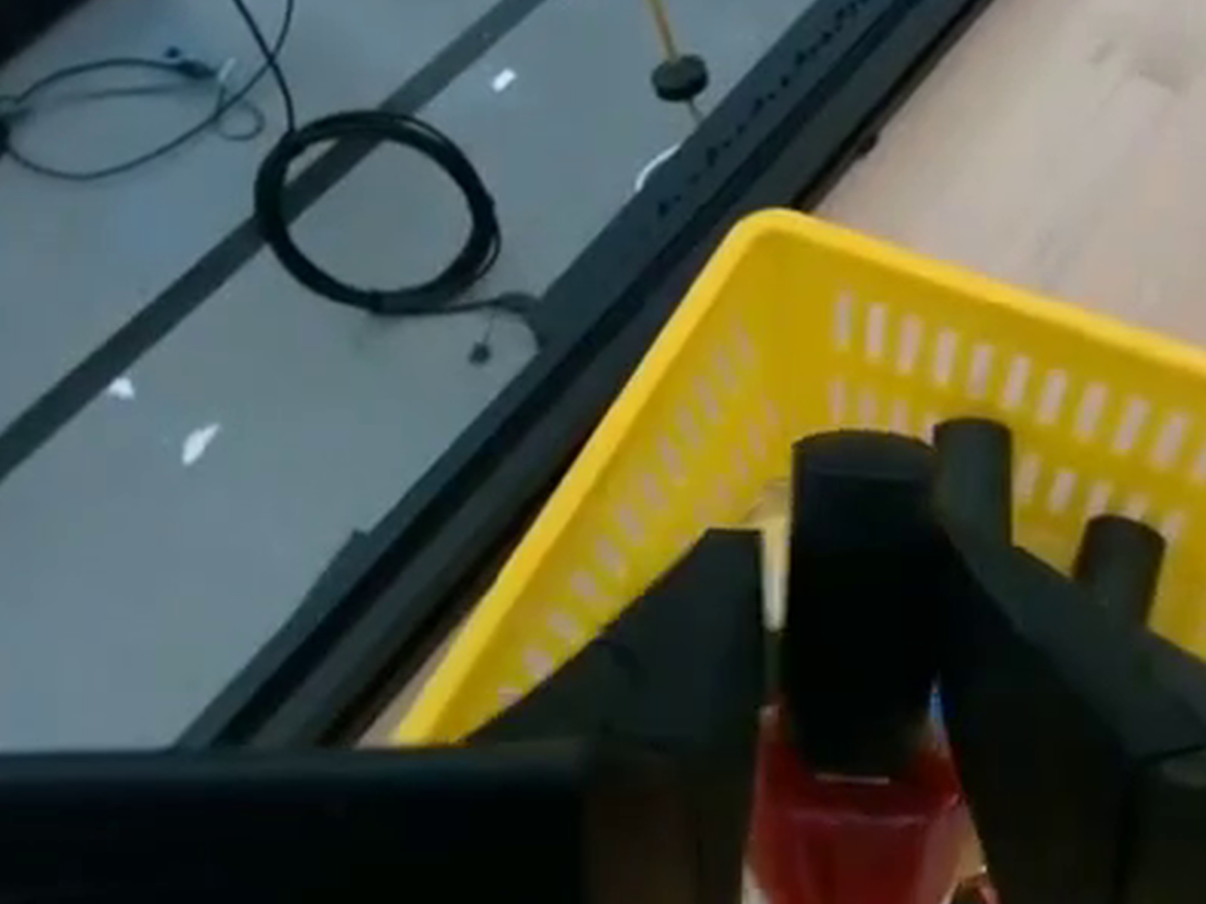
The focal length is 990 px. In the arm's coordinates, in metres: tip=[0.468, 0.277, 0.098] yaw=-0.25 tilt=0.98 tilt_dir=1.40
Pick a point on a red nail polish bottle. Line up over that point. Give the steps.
Red nail polish bottle: pixel (856, 728)
Going straight down, the gripper lands at: (841, 546)
Gap right in the image ≈ 0.001 m
Gap up in the image ≈ -0.020 m
Image right, in the arm's axes = (cos(yaw), sin(yaw)) = (cos(-0.25), sin(-0.25)) = (0.969, -0.247)
Image up, in the arm's axes = (-sin(yaw), cos(yaw)) = (0.247, 0.969)
Move = gap right · image right + gap up · image up = 0.001 · (0.969, -0.247) + (-0.020) · (0.247, 0.969) = (-0.004, -0.020) m
New position = tip + move = (0.468, 0.277) + (-0.004, -0.020) = (0.464, 0.257) m
Distance to move = √((-0.004)² + (-0.020)²) = 0.02040 m
Lined up already (within 0.02 m)? 0.02040 ≥ 0.02, so no
